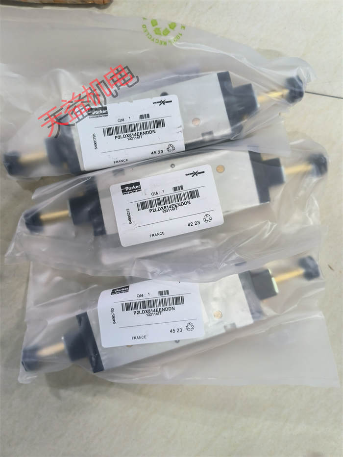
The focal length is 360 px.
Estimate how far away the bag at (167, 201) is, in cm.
28.9
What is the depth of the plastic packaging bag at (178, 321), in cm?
31.3
